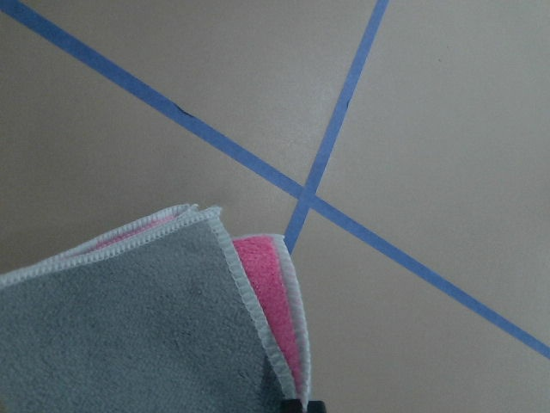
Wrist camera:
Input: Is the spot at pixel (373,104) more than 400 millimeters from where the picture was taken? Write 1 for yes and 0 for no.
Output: 0
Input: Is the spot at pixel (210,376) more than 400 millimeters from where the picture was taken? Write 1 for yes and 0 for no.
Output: 0
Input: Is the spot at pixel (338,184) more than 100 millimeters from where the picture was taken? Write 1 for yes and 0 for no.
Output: 1
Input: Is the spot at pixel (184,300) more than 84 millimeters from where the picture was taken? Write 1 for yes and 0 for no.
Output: 1
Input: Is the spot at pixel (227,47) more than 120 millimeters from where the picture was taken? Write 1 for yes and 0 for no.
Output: 1
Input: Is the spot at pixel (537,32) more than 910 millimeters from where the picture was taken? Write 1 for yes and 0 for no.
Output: 0
